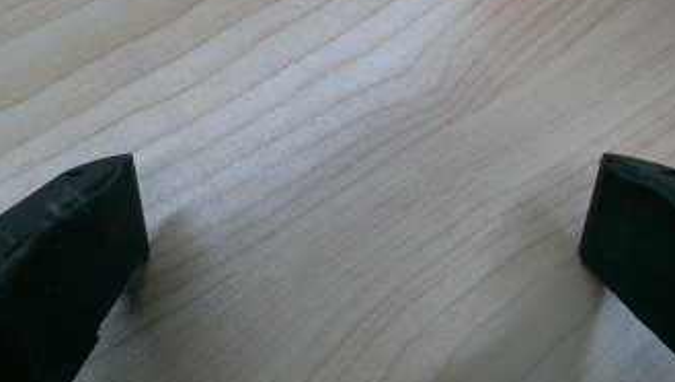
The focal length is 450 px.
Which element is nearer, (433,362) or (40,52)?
(433,362)

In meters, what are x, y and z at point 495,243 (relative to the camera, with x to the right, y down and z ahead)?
(0.034, 0.011, 0.097)

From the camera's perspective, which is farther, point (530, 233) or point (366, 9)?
point (366, 9)

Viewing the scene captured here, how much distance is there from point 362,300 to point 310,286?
11mm

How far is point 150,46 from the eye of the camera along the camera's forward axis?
0.373 feet

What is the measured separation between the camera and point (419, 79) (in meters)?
0.111

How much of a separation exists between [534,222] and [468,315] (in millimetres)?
26

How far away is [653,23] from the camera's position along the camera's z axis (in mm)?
119

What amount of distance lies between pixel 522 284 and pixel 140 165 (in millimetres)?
88

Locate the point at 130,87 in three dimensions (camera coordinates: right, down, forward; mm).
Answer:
(-51, -26, 109)

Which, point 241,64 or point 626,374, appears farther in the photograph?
point 241,64

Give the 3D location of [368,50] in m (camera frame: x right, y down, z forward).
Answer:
(0.008, -0.036, 0.114)

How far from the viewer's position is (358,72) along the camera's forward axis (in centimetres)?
11.2

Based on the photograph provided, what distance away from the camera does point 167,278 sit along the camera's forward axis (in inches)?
3.65

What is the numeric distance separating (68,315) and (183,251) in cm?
3.2

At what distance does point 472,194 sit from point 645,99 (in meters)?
0.052

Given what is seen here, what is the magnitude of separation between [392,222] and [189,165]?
0.048 meters

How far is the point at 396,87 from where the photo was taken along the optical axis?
0.362ft

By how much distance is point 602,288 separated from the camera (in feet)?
0.306

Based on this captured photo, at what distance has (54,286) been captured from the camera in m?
0.061

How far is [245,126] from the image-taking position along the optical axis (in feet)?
0.347
